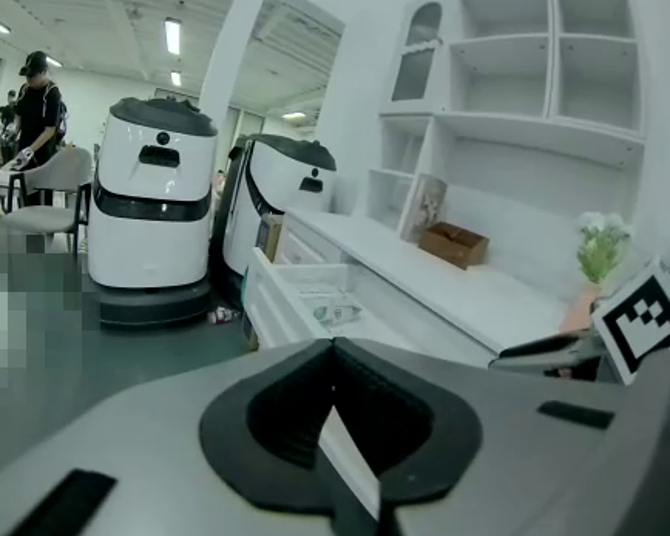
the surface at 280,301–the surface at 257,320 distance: 0.118 metres.
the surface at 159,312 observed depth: 0.968 metres.
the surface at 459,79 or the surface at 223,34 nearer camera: The surface at 459,79.
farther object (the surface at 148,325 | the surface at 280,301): The surface at 148,325.
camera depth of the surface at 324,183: 1.312 metres.
